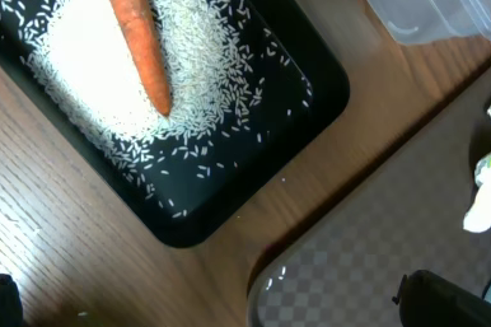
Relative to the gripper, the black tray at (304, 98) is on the right.
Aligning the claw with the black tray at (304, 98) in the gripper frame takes 3.2 in to the right and 1.7 in down.
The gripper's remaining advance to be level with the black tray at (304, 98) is 10.2 in.
